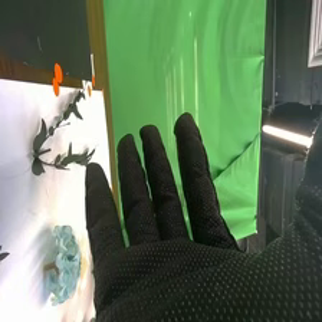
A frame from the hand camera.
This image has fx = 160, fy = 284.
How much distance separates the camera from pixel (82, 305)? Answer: The camera depth at pixel (82, 305) is 9.3 inches.
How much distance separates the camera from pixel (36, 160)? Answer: The camera depth at pixel (36, 160) is 6.4 inches.
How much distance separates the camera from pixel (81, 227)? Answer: The camera depth at pixel (81, 227) is 9.6 inches.
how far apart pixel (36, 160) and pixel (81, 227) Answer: Measured point to point, pixel (36, 160) and pixel (81, 227) are 3.9 inches apart.
